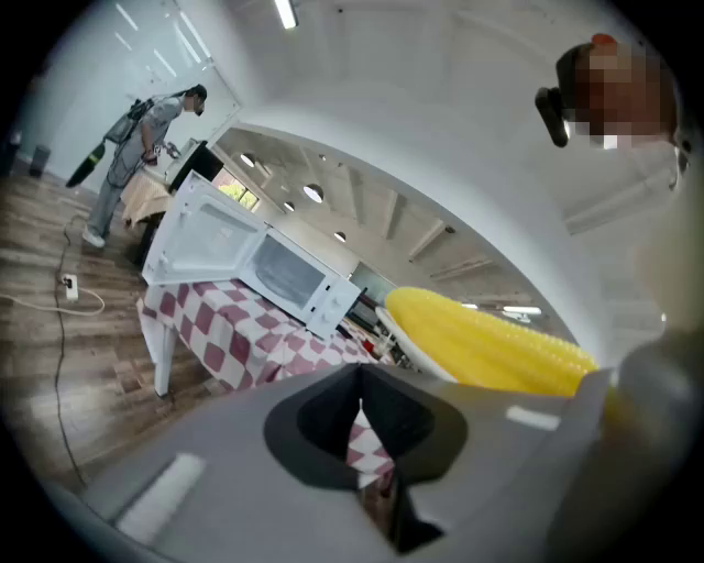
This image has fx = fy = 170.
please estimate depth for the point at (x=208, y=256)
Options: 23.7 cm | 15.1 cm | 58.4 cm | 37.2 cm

37.2 cm

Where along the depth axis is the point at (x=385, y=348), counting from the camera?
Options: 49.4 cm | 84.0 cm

84.0 cm

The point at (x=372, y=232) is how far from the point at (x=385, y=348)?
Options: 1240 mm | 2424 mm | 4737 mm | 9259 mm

4737 mm

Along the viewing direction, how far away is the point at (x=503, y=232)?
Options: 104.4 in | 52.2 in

52.2 in

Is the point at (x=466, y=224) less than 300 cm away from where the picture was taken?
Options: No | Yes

Yes

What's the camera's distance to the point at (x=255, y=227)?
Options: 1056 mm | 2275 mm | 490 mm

490 mm

